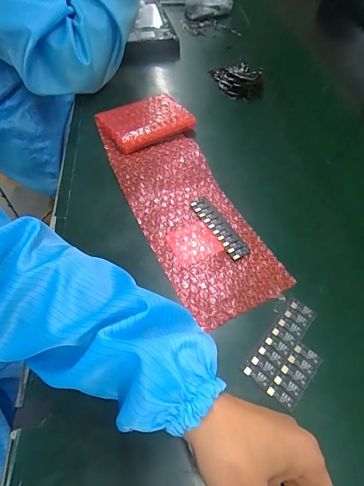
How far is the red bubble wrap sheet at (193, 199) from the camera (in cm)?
37.4
